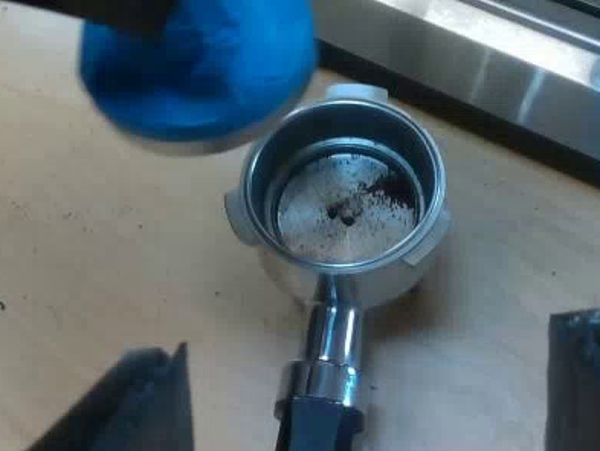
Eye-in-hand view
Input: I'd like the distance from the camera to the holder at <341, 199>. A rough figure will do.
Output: 0.29 metres
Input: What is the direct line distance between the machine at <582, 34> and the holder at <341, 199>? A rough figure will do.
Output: 0.10 metres
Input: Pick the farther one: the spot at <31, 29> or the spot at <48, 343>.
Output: the spot at <31, 29>
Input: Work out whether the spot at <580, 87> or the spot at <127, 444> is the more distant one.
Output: the spot at <580, 87>
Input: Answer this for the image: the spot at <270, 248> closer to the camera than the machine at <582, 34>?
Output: yes
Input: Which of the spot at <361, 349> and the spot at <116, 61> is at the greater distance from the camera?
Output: the spot at <361, 349>
